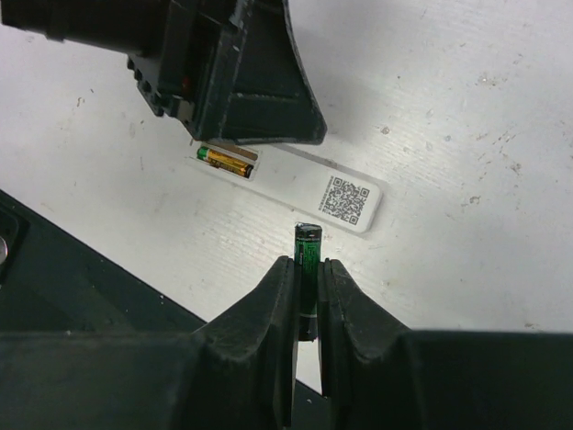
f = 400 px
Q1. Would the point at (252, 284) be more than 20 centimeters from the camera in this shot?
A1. yep

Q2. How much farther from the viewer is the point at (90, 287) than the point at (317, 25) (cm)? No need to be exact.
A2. 6 centimeters

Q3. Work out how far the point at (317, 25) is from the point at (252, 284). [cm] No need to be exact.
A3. 20 centimeters

